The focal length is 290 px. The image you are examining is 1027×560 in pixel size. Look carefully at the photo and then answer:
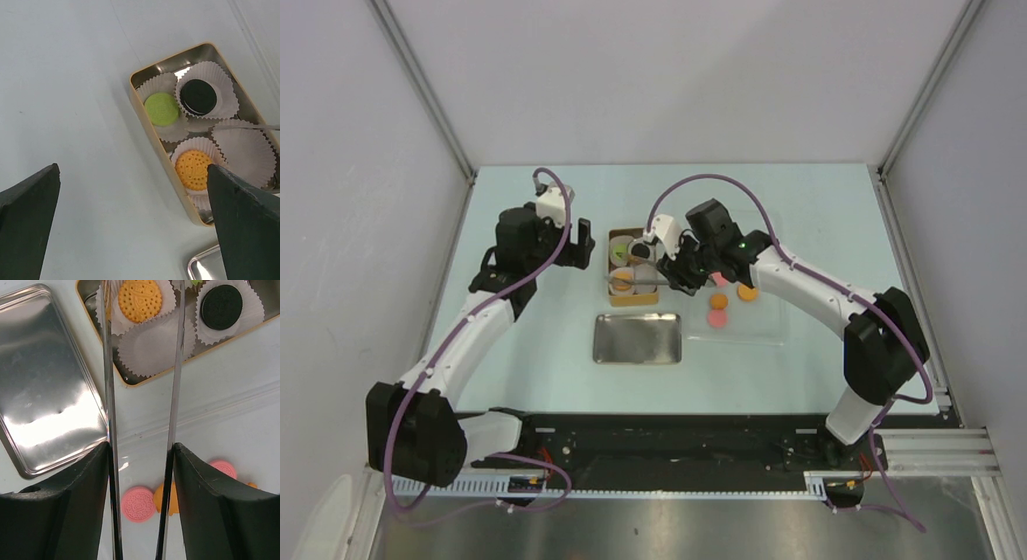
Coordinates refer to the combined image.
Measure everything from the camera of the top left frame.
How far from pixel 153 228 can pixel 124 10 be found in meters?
0.304

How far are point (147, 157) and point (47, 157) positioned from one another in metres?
0.125

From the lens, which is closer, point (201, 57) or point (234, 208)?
point (234, 208)

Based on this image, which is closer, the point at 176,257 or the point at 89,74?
the point at 176,257

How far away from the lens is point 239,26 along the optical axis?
15.92 inches

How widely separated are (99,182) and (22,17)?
26.8 cm

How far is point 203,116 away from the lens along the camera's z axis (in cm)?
34.4

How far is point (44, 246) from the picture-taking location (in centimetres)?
12.6

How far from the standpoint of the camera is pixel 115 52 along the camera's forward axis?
1.283ft

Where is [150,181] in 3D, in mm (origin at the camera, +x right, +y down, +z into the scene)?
(13, 50, 342)

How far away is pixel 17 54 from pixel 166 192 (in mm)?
276

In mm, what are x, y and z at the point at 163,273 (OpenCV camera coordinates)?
(26, 147, 313)

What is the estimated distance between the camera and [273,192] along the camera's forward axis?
12.08 inches

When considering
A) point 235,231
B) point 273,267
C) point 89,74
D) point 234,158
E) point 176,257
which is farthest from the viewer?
point 89,74

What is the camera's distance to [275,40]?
39.8cm

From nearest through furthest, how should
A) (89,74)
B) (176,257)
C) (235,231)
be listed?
(235,231), (176,257), (89,74)

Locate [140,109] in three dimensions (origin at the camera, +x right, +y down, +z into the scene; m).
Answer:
(0.001, -0.036, 0.336)

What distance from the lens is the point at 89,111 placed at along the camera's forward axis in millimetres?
367

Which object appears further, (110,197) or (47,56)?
(47,56)

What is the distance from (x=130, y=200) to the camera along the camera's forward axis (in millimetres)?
335

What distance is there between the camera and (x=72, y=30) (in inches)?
15.76

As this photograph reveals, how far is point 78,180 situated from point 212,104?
7.37 inches

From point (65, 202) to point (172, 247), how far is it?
13.4cm
